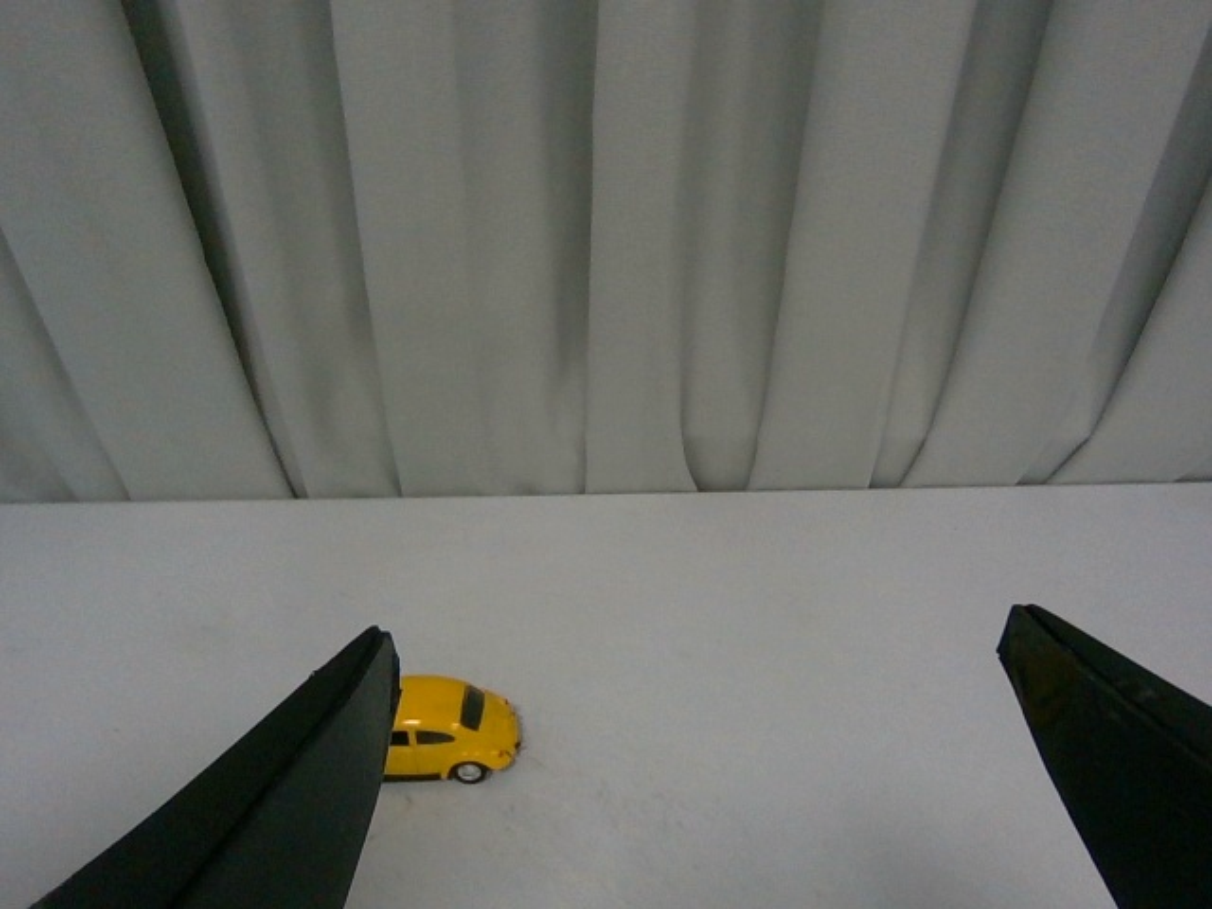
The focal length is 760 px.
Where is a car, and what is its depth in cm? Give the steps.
Location: (457, 733)
Edge pixels: (452, 776), (457, 680)
Size in the image = √((457 − 452)² + (776 − 680)²) = 96 px
Physical size ≈ 4.5 cm
Depth = focal length × physical size ÷ size in the image = 760 × 4.5 ÷ 96 = 35.6 cm
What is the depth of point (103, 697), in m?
0.420
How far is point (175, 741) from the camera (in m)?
0.394
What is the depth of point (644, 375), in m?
0.512
